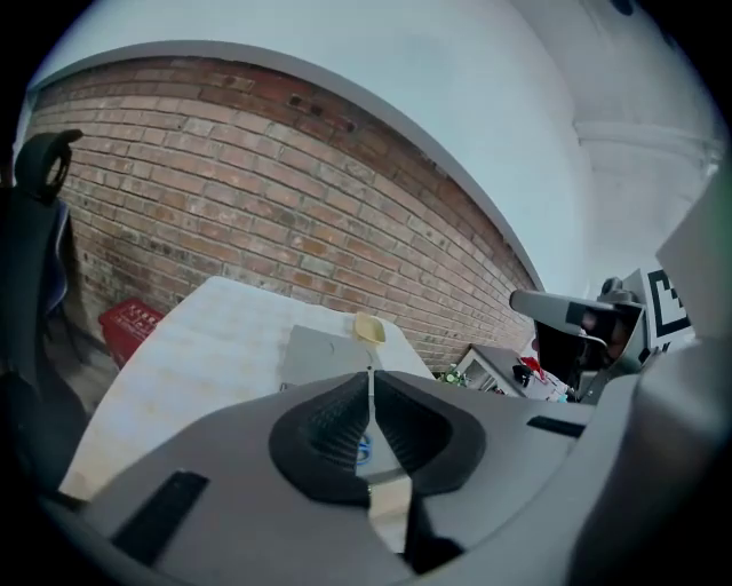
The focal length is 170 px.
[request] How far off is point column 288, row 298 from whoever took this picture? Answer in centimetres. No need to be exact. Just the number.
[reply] 60
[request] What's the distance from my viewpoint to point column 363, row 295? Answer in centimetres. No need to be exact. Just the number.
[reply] 70
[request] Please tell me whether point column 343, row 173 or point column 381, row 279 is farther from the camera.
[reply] point column 381, row 279
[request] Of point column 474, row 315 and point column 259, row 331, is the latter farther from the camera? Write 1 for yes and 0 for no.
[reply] 0
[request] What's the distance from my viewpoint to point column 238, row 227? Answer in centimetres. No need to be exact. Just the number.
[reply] 45
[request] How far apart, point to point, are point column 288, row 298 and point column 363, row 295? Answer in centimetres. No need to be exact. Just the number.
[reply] 29
